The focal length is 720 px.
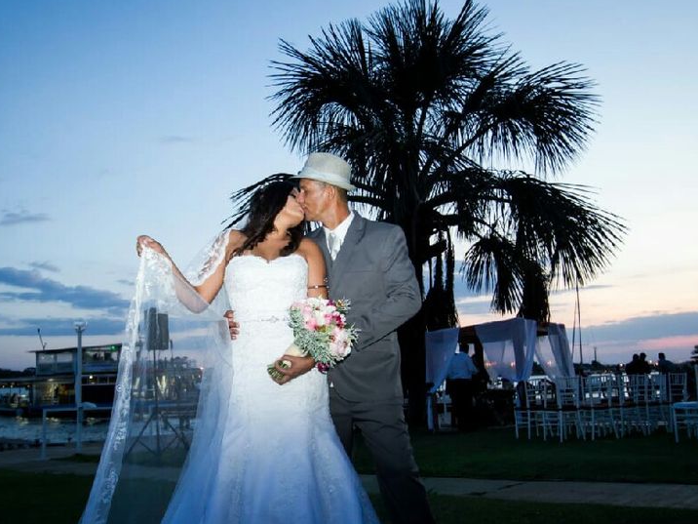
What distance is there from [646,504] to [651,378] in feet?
26.3

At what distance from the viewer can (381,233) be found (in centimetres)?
343

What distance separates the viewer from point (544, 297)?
15.7 m

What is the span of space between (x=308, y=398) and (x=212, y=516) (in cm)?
67

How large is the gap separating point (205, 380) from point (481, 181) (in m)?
10.9

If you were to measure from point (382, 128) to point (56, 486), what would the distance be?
7.89 m

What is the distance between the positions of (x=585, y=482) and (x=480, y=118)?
878 cm

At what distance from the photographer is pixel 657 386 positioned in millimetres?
14366

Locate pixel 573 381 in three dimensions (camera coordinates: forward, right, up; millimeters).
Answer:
(11989, 3657, -1941)

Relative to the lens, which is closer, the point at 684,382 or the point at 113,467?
the point at 113,467

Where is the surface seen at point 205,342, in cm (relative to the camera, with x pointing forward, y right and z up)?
(343, -69, -39)

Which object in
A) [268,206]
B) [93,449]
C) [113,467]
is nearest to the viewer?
[113,467]

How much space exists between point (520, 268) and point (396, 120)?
384 centimetres

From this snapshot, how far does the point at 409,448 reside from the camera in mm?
3195

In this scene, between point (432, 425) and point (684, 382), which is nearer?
point (684, 382)

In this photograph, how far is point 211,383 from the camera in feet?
10.9

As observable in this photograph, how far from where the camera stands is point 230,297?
3464 mm

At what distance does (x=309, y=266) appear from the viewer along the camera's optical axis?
11.6 ft

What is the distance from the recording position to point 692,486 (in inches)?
243

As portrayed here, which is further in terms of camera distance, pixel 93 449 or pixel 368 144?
pixel 93 449

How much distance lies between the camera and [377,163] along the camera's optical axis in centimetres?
1347

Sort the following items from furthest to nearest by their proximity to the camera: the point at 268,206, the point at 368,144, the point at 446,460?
the point at 368,144, the point at 446,460, the point at 268,206

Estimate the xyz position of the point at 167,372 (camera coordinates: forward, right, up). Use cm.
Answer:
(334, -86, -52)
